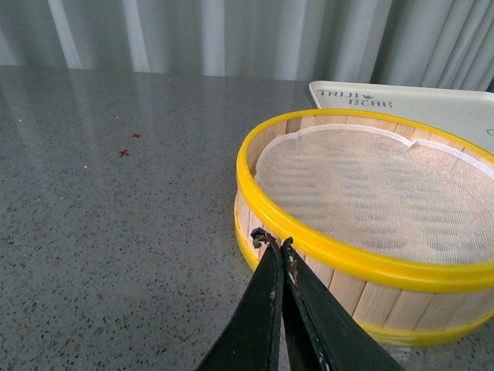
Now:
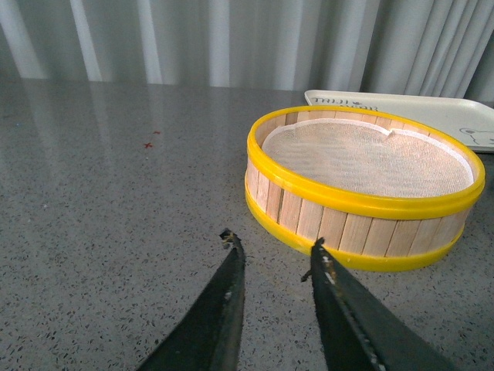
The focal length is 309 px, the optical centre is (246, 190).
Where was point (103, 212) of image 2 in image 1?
[56, 251]
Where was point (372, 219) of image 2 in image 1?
[400, 290]
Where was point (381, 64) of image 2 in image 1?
[396, 51]
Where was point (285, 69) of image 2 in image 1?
[287, 56]
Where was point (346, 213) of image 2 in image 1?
[365, 281]
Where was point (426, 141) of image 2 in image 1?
[459, 158]
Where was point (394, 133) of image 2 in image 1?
[417, 144]
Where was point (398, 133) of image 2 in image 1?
[423, 144]
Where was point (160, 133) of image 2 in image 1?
[140, 136]
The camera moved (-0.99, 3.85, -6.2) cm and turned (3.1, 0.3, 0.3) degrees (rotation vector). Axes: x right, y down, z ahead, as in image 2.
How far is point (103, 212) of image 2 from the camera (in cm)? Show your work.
In image 1: (56, 251)
Lens distortion: small
With the camera's turn undone = (56, 251) rotated by (-3.1, -0.3, -0.3) degrees = (52, 270)
Disparity in y = 270 - 212 = 58 px
Pixels from centre = 270 - 190 = 80 px
Depth = (focal length * move down - pixels from centre * move ahead) / disparity = (309 * 3.85 - 80 * (-6.2)) / 58 = (1189.65 - (-496)) / 58 = 1685.65 / 58 = 29.1 cm
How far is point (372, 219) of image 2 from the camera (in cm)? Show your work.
In image 1: (400, 290)
Lens distortion: small
With the camera's turn undone = (400, 290) rotated by (-3.1, -0.3, -0.3) degrees = (401, 308)
Disparity in y = 308 - 219 = 89 px
Pixels from centre = 308 - 190 = 118 px
Depth = (focal length * move down - pixels from centre * move ahead) / disparity = (309 * 3.85 - 118 * (-6.2)) / 89 = (1189.65 - (-731.6)) / 89 = 1921.25 / 89 = 21.6 cm
